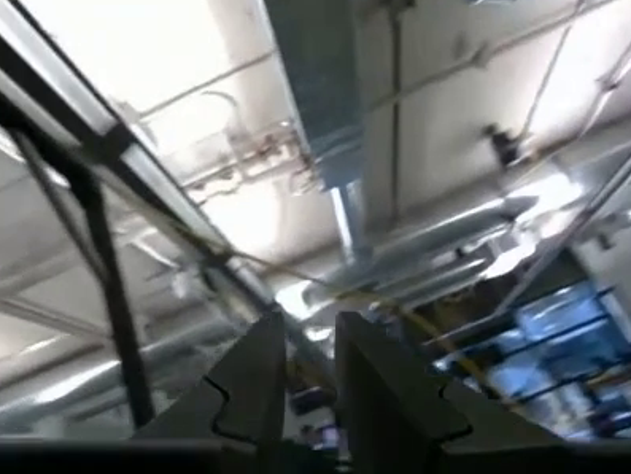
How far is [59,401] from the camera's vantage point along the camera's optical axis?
4.987m

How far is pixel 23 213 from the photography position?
114.32 inches

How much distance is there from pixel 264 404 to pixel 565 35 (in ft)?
13.678

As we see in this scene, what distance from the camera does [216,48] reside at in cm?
253.6

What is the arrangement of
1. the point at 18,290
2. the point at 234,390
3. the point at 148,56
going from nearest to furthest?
the point at 234,390
the point at 148,56
the point at 18,290

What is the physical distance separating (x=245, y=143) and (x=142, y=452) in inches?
134.12

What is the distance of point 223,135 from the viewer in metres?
3.187

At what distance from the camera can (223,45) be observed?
2.528 meters

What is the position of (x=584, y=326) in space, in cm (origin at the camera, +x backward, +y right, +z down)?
(-636.9, 316.2, 106.5)

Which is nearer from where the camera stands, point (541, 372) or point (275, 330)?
point (275, 330)

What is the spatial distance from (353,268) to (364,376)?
18.949 feet

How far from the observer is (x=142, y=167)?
6.370 ft

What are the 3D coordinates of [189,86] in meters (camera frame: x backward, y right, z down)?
(-2.691, -0.666, -0.793)

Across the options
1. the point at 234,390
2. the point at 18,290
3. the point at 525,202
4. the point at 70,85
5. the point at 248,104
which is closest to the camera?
the point at 234,390

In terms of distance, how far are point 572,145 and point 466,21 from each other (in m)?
2.657

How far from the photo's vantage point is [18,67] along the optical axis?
121.9 cm

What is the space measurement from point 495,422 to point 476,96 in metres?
4.158

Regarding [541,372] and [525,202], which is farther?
[541,372]

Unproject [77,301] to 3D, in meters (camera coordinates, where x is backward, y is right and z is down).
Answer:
(-3.873, -1.858, 0.501)

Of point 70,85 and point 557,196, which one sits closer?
point 70,85

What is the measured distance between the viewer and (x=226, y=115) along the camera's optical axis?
9.921 ft

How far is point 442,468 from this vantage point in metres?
0.064

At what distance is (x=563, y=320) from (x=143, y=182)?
592.0 cm
